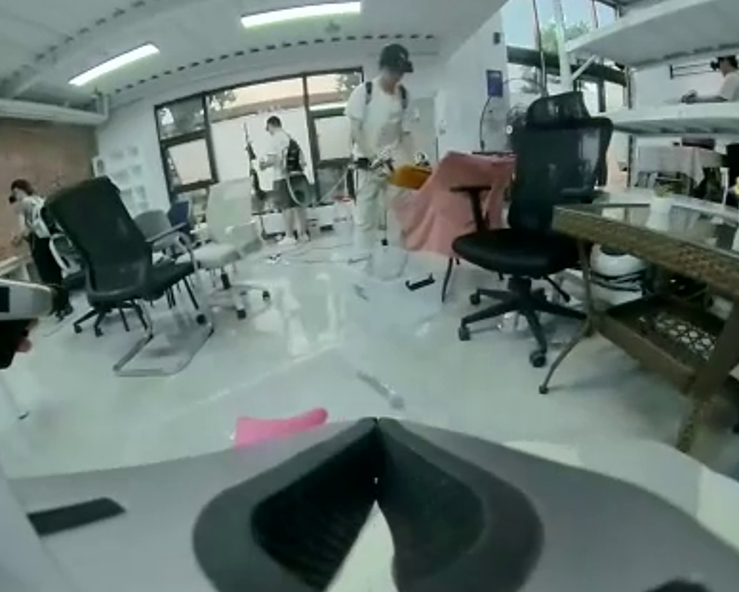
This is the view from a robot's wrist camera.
Q: depth of point 279,280
In feet, please.
A: 8.2
Q: What is the distance between the camera and point 416,374 (feet)?
A: 3.9
Q: How far is point 341,138 located from point 256,63 (feet)?
A: 6.1
Q: Report the depth value at point 499,90. In feet, please.
A: 12.9
